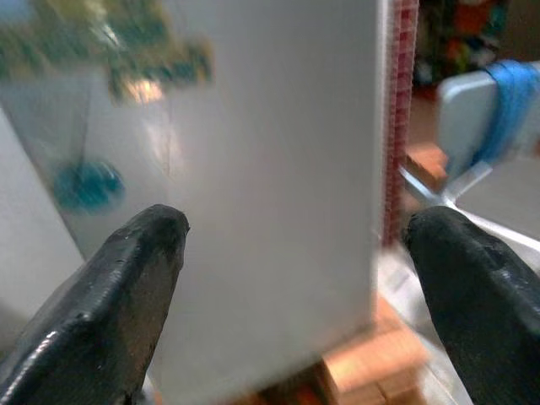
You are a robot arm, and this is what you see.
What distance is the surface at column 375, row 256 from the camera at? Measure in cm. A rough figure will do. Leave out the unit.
65
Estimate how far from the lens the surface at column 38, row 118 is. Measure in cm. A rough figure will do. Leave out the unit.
33
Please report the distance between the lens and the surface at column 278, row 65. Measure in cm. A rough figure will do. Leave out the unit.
39
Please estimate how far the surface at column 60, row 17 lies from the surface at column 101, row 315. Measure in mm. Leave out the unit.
337
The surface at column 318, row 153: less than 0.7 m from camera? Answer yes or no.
yes
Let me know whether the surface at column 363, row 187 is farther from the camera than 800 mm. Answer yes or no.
no
